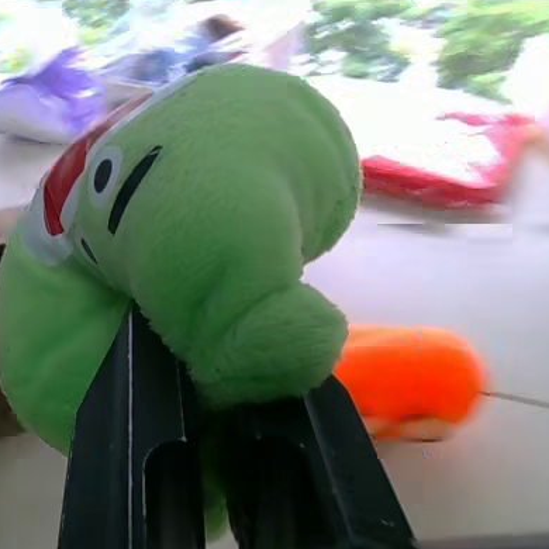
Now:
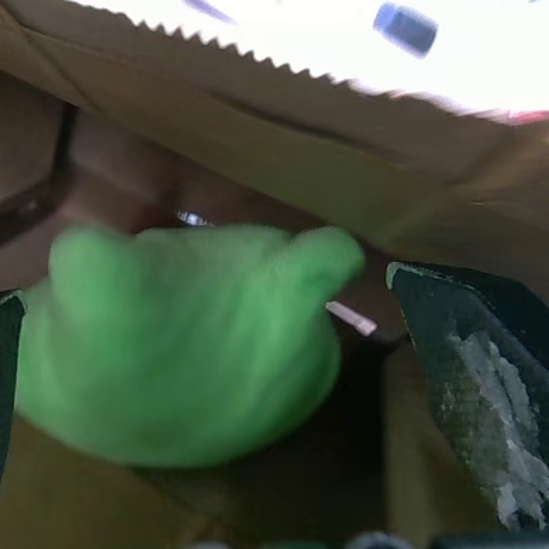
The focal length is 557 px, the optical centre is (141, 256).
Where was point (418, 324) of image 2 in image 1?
on the gripper
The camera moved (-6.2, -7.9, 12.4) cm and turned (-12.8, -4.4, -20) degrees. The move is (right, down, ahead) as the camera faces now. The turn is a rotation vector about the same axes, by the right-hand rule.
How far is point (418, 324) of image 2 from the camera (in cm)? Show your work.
Same point in image 1: it moves with the camera, so can't triangulate
Estimated depth ~ 9.1 cm
